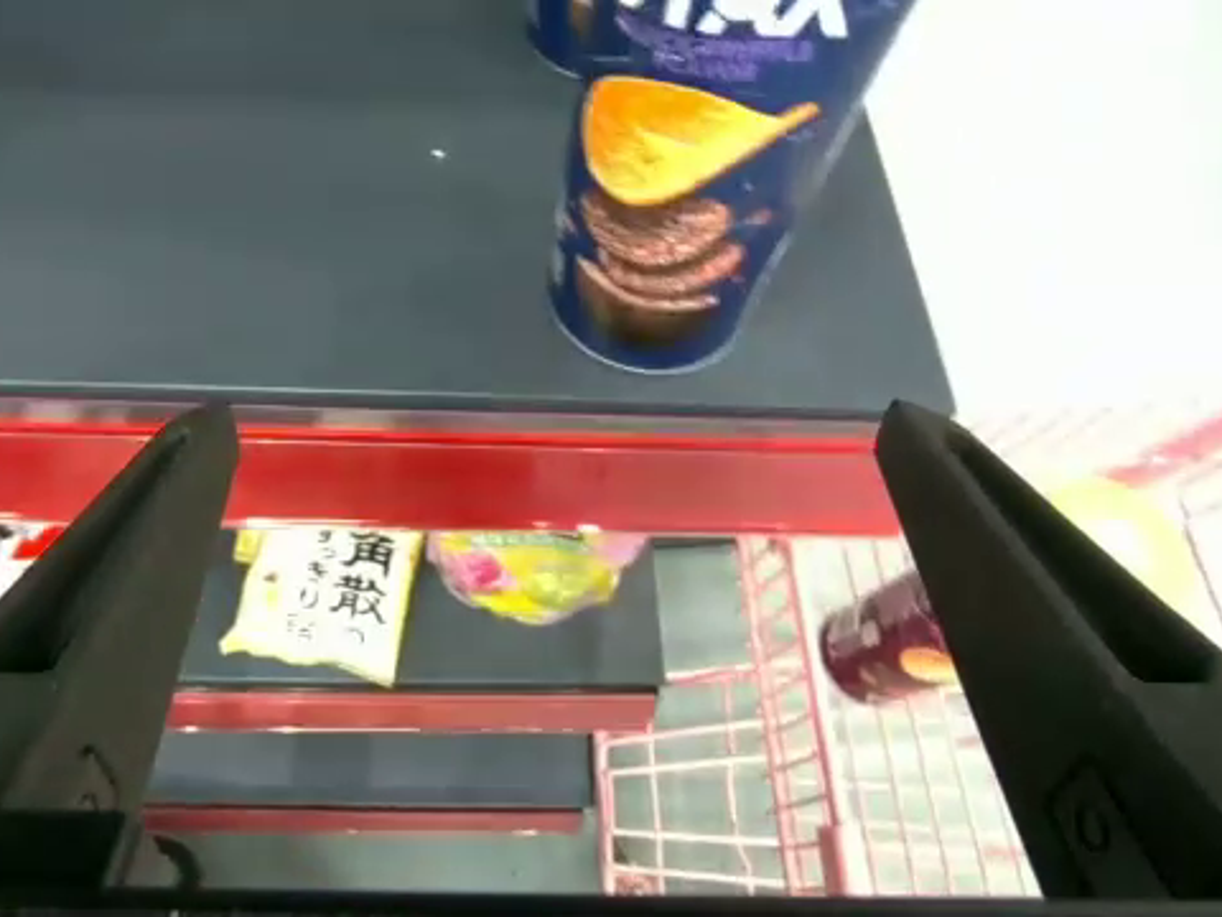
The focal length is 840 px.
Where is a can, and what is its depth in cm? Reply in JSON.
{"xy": [726, 80], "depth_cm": 17.0}
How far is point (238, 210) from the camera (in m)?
0.289
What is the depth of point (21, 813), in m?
0.064
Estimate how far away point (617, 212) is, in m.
0.211
